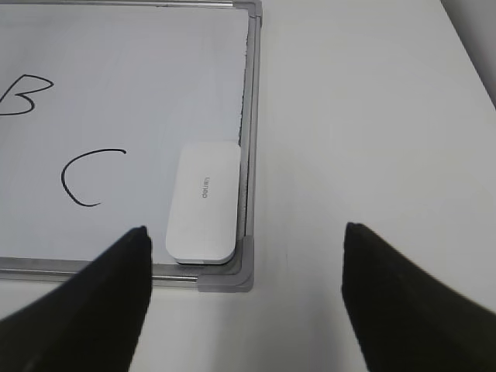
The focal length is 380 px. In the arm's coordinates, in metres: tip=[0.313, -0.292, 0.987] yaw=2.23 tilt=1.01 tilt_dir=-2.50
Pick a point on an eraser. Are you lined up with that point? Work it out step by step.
Eraser: pixel (203, 203)
Spot straight below the gripper: (237, 353)
Gap right in the image ≈ -0.031 m
Gap up in the image ≈ 0.134 m
Image right, in the arm's axes = (cos(yaw), sin(yaw)) = (cos(2.23), sin(2.23)) = (-0.612, 0.790)
Image up, in the arm's axes = (-sin(yaw), cos(yaw)) = (-0.790, -0.612)
Move = gap right · image right + gap up · image up = -0.031 · (-0.612, 0.790) + 0.134 · (-0.790, -0.612) = (-0.087, -0.106) m
New position = tip + move = (0.313, -0.292) + (-0.087, -0.106) = (0.226, -0.398) m
Length of the move = √((-0.087)² + (-0.106)²) = 0.137 m
Lined up (within 0.02 m)? 0.137 ≥ 0.02, so no
